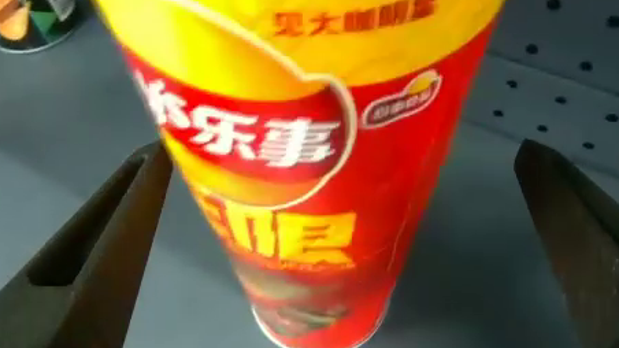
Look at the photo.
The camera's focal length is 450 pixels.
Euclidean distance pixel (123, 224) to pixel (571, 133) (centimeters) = 27
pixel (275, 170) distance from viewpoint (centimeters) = 8
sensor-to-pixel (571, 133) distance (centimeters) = 28
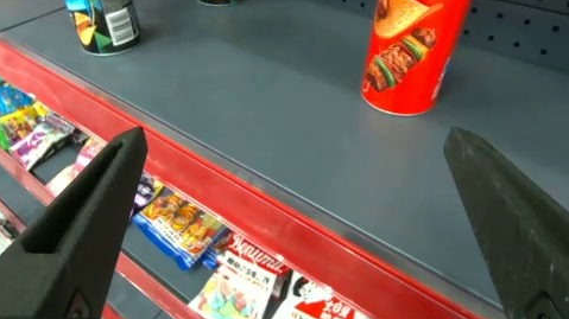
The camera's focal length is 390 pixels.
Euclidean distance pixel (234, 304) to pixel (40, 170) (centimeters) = 55
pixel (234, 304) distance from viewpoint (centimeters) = 63
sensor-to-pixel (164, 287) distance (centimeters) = 67
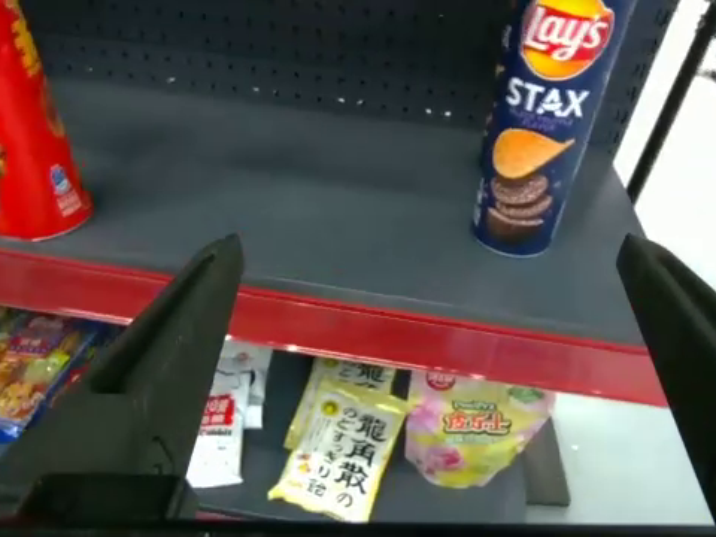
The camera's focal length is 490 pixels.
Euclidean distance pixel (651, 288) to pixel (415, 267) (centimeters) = 25
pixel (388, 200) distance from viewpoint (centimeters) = 43
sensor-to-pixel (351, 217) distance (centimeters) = 41
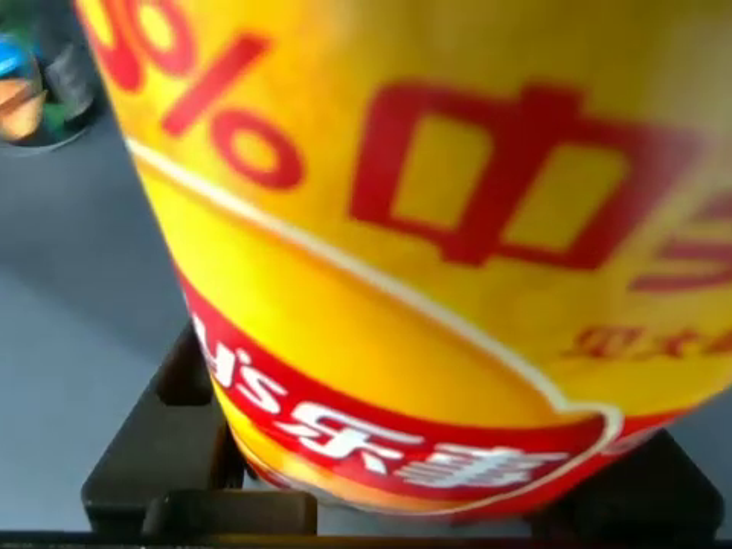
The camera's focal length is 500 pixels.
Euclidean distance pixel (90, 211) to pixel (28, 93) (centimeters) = 7
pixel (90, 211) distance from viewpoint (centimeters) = 27
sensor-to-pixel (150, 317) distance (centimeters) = 23
